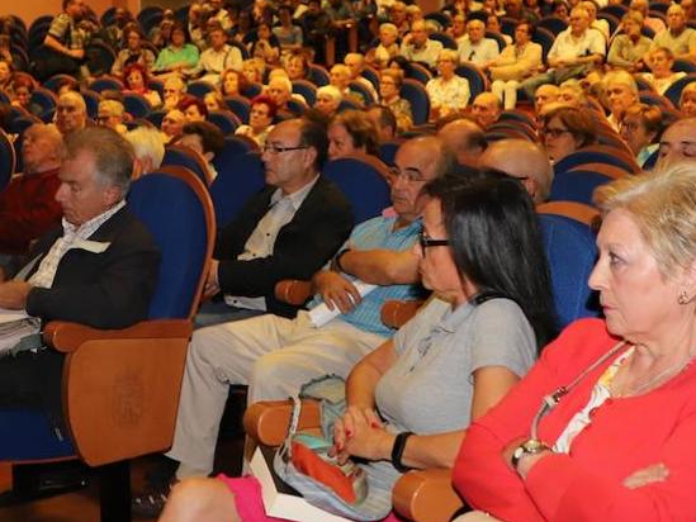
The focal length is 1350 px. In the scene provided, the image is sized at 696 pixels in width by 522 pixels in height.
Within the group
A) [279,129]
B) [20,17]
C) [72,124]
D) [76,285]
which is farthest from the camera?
[20,17]

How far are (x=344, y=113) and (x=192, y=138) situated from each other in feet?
3.50

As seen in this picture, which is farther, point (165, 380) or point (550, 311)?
point (165, 380)

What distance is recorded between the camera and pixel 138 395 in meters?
3.53

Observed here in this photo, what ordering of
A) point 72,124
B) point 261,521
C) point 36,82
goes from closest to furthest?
point 261,521 < point 72,124 < point 36,82

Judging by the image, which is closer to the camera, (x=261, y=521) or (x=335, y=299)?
(x=261, y=521)

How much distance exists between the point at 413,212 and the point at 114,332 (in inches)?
34.1

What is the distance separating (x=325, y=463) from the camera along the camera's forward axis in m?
2.34

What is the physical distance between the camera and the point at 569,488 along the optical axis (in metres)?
1.83

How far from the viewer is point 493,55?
1187 cm

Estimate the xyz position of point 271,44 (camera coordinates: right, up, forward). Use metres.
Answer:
(-0.82, 2.32, 14.48)

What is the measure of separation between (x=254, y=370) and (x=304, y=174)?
1112 mm

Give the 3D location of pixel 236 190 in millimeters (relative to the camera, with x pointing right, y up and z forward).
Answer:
(-436, 276, 5293)

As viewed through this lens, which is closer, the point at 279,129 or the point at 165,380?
the point at 165,380

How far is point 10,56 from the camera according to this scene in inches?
547

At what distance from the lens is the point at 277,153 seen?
4318 millimetres

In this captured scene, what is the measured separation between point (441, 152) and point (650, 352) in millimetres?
1785

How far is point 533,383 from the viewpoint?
2155 millimetres

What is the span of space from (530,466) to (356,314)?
1770 mm

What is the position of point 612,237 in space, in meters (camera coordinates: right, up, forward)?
(0.39, 0.03, 1.97)

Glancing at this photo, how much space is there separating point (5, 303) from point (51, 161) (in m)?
1.34

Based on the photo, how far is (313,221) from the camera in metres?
4.20

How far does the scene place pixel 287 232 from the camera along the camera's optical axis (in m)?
4.25
